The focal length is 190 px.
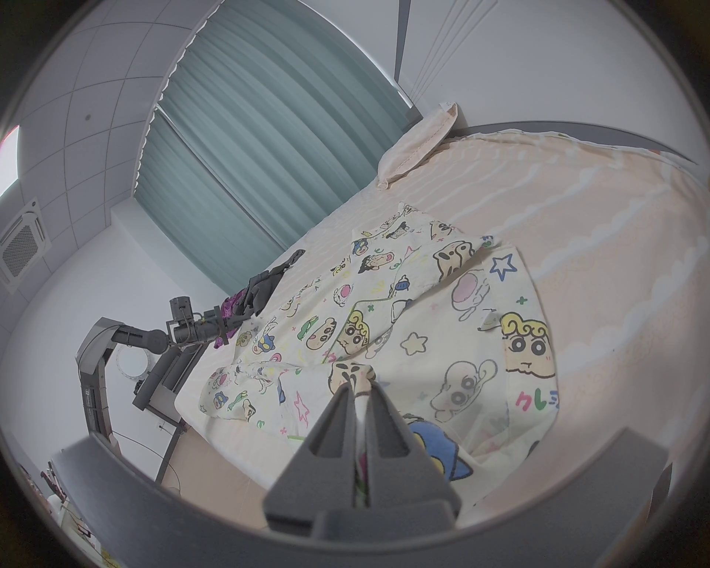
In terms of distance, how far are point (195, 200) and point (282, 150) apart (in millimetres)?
1317

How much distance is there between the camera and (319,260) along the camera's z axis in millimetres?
561

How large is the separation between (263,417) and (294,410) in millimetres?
100

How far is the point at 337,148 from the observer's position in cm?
135.9

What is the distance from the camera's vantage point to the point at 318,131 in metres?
1.28

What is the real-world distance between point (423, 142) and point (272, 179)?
4.924ft

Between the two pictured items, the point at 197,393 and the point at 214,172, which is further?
the point at 214,172

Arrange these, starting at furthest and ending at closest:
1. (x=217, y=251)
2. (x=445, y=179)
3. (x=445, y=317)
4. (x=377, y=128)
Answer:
(x=217, y=251)
(x=377, y=128)
(x=445, y=179)
(x=445, y=317)

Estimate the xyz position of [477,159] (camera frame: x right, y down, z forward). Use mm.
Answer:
(269, -272, 325)

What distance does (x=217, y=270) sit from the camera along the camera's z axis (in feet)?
7.88

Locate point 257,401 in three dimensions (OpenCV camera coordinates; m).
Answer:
(-0.131, 0.156, 0.216)

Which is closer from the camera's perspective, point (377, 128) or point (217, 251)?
point (377, 128)

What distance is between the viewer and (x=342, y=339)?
0.20 m

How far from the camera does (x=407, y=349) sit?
156 millimetres

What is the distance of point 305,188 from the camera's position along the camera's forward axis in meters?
1.59

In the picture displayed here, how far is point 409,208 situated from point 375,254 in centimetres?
12.1

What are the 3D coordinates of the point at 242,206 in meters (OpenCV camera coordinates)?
(-1.196, -0.825, 1.772)

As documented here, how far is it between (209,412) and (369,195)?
89.2 centimetres

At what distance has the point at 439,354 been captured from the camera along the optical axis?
0.14 metres

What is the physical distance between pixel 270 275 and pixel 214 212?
1.86 m

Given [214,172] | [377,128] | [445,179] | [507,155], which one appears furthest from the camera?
[214,172]

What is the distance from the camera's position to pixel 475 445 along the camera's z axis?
74mm

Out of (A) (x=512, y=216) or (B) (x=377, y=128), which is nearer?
(A) (x=512, y=216)
